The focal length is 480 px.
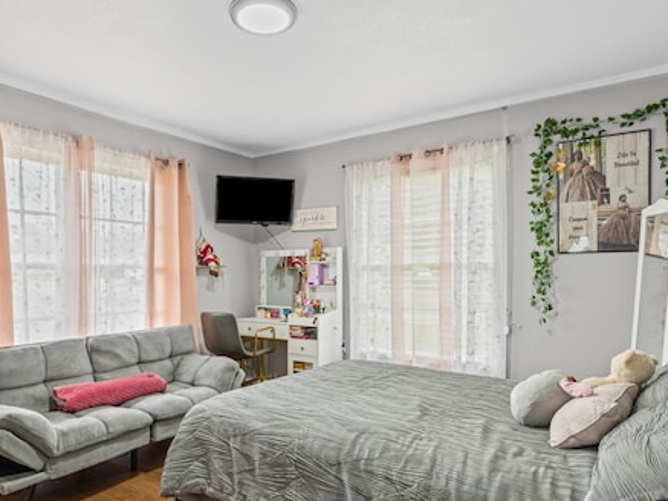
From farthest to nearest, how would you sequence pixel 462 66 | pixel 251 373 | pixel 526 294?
pixel 251 373, pixel 526 294, pixel 462 66

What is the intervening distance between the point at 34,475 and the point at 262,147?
370cm

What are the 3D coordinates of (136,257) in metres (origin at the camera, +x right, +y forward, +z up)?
(-1.73, 4.10, -0.06)

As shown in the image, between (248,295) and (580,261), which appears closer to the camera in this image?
(580,261)

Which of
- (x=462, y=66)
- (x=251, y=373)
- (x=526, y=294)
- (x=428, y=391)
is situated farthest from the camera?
(x=251, y=373)

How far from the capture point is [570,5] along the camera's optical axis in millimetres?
2479

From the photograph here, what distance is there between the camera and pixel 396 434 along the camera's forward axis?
1999mm

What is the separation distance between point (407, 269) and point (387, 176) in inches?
35.1

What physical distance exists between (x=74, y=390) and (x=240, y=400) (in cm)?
139

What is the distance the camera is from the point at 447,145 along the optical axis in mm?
4137

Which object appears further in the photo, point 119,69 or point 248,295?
point 248,295

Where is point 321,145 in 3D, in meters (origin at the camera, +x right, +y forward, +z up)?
(-0.14, 4.96, 1.08)

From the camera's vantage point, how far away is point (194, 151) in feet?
15.6

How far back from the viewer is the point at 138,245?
411 centimetres

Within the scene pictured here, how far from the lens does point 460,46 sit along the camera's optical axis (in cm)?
291

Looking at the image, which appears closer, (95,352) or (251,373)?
(95,352)

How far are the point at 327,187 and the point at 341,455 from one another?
11.0 ft

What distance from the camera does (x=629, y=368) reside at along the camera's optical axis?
210cm

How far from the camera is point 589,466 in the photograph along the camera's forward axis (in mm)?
1649

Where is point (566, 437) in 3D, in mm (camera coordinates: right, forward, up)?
(859, 1826, -697)

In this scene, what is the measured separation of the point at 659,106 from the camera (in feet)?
10.9

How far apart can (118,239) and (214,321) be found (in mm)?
1084

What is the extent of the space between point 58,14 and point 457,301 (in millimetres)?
3375
